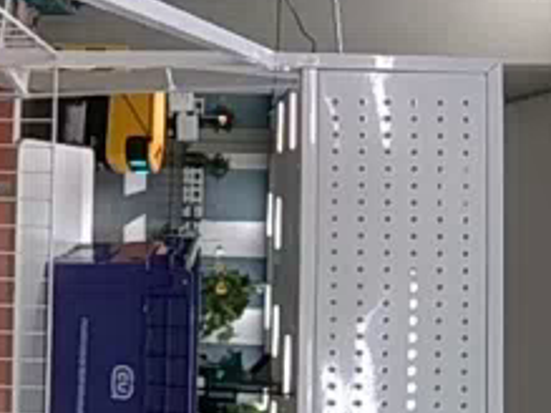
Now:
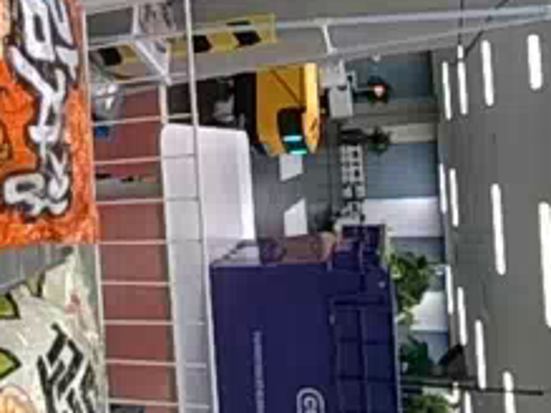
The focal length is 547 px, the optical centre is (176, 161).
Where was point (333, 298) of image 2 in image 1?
[147, 291]
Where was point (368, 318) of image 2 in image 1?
[173, 308]
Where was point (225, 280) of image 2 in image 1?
[63, 274]
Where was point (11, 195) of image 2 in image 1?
out of view
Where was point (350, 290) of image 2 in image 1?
[161, 286]
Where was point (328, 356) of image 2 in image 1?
[140, 338]
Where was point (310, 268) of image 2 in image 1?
[132, 266]
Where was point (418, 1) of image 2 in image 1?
hidden
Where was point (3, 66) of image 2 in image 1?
out of view
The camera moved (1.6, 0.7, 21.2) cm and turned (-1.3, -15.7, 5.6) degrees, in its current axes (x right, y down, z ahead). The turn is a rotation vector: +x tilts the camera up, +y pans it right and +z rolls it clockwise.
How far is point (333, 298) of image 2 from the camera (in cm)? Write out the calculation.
Match in image 1: (147, 291)
Lens distortion: small
Corrected for the turn = (147, 291) rotated by (1.3, 15.7, -5.6) degrees = (311, 276)
Shift in x = 311 - 333 = -22 px
Pixels from centre = 311 - 176 = 135 px
Depth = (focal length · move right - pixels from centre · move ahead) / shift = (547 · 1.6 - 135 · 21.2) / (-22) = (875.2 - 2862) / (-22) = -1986.8 / (-22) = 90.3 cm
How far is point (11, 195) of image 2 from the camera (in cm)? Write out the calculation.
Match in image 1: out of view, so can't triangulate
Depth by eye ≈ 25.1 cm
